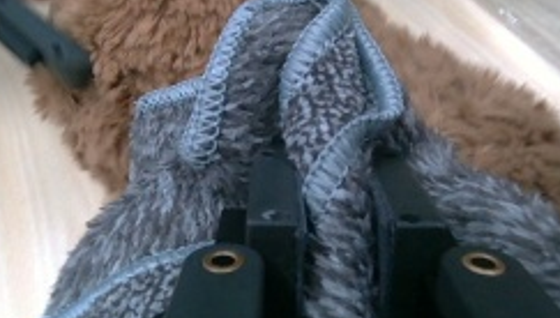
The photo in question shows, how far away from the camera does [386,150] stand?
0.098 meters

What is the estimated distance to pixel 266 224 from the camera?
2.90 inches

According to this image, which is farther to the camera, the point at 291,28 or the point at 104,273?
the point at 291,28

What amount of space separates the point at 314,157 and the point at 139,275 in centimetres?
3.8

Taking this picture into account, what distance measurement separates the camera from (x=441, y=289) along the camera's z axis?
6.9cm

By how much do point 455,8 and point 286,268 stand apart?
286 mm

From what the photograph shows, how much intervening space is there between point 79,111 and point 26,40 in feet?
0.096

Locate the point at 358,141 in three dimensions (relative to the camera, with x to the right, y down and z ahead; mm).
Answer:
(15, -3, 94)

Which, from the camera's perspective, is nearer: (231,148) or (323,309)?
(323,309)

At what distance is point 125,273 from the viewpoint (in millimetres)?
90

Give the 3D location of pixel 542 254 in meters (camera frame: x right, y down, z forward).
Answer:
(0.046, 0.017, 0.088)

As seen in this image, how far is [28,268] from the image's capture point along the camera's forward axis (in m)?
0.238

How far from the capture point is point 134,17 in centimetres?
16.7

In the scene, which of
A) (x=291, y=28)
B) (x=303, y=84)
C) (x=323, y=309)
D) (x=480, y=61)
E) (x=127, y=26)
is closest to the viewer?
(x=323, y=309)

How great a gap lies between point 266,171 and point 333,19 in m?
0.046

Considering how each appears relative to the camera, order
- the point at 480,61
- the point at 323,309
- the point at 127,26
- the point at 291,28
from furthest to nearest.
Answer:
the point at 480,61
the point at 127,26
the point at 291,28
the point at 323,309

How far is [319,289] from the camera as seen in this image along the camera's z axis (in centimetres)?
7.9

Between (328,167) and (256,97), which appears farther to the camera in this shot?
(256,97)

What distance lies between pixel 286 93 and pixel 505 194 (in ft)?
0.157

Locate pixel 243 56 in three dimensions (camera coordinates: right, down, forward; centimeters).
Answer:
(-0.9, -2.4, 11.8)

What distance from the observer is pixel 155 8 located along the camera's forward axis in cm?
16.7

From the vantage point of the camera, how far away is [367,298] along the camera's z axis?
79 mm

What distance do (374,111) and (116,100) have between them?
0.102 metres
